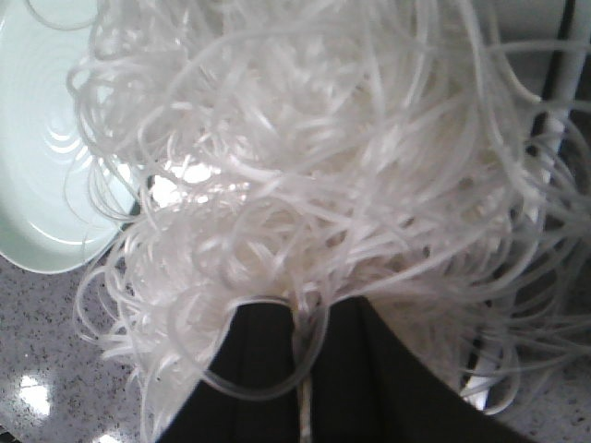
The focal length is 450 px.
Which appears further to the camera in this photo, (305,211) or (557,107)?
(557,107)

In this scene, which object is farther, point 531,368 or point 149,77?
point 531,368

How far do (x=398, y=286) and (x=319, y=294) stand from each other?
2.1 centimetres

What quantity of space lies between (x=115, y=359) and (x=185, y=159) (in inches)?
7.09

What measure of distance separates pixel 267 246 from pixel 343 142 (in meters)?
0.03

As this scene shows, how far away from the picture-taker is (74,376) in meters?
0.28

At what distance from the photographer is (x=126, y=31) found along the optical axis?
0.486 ft

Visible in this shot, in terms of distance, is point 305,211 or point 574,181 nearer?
point 305,211

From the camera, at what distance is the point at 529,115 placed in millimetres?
149

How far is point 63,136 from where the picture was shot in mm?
269

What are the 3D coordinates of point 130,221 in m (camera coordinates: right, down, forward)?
(-0.074, 0.005, 0.208)

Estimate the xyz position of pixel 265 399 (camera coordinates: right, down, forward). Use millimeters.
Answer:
(-4, 30, 72)

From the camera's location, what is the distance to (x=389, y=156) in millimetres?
109

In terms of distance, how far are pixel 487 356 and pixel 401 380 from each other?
4.26 inches

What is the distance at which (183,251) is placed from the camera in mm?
127

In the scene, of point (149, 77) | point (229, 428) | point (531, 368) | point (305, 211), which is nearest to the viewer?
point (229, 428)

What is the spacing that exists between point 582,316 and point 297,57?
0.422ft

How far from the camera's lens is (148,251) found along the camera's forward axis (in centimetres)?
14.2

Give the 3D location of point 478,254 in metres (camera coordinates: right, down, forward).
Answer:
(0.052, 0.012, 0.128)

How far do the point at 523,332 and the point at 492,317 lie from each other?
1.6 cm

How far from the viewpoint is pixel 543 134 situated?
0.15 metres

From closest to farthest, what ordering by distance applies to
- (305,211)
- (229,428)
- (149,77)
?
1. (229,428)
2. (305,211)
3. (149,77)

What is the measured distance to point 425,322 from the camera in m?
0.12
